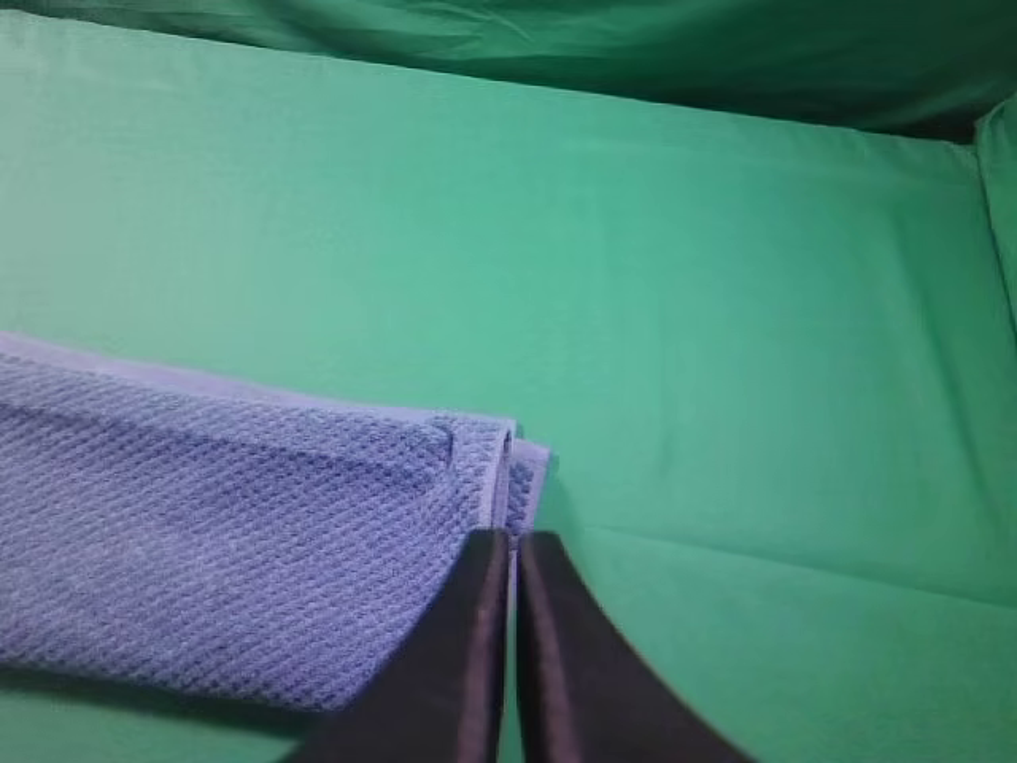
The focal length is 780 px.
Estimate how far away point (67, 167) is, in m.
0.617
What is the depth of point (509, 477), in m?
0.493
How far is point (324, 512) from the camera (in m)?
0.468
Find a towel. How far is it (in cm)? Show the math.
Position in the image: (213, 536)
Endpoints: (222, 695), (275, 389)
Apparent size = √((275 - 222)² + (695 - 389)²) = 311 px
Physical size ≈ 18.2 cm
Distance from the camera = focal length × physical size / apparent size = 780 × 18.2 / 311 = 45.6 cm
